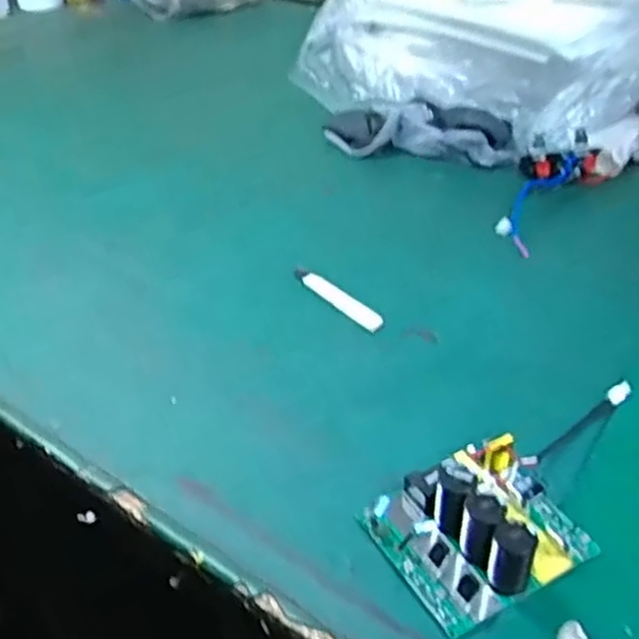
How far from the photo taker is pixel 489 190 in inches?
39.74

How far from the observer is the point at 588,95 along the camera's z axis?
108.8cm

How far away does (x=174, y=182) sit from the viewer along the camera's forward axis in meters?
1.083

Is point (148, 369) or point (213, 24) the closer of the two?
point (148, 369)

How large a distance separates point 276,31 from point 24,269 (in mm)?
983

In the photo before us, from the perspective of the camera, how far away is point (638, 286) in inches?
35.65

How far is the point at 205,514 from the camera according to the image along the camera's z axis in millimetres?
604

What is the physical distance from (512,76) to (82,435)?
2.774ft

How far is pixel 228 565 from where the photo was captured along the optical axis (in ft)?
1.864

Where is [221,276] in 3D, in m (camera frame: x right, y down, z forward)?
(-0.123, -0.052, 0.920)

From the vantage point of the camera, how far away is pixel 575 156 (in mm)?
1008

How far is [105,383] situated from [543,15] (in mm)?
893

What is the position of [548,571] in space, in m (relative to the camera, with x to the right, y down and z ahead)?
(0.169, 0.188, 0.565)

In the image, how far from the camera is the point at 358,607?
0.533 metres

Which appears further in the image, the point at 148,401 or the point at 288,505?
the point at 148,401

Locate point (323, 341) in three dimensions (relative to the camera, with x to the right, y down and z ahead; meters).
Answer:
(0.003, 0.024, 0.792)

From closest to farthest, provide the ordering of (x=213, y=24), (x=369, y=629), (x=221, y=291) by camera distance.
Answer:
1. (x=369, y=629)
2. (x=221, y=291)
3. (x=213, y=24)

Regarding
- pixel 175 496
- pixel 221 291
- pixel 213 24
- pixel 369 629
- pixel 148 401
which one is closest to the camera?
pixel 369 629

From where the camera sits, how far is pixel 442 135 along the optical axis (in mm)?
1063

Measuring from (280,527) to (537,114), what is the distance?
804mm

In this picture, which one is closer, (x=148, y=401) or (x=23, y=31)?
(x=148, y=401)

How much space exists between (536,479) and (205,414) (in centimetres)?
30.1

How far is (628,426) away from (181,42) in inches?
49.28
